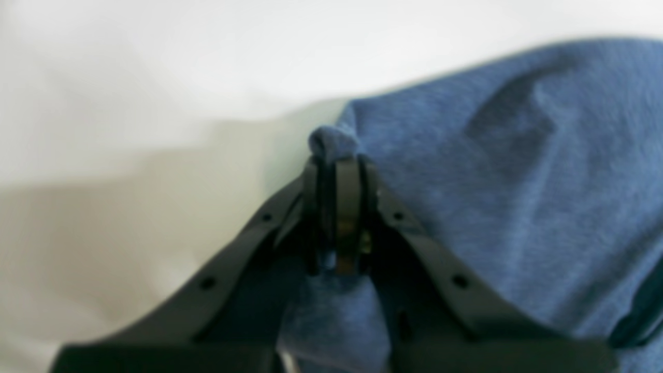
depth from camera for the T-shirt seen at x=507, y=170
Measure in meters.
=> 0.133
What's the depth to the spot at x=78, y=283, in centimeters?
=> 12.6
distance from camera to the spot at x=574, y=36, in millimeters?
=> 145
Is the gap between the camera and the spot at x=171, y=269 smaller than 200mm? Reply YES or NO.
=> YES
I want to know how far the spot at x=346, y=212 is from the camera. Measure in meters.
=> 0.089
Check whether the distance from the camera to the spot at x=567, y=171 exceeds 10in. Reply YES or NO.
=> NO
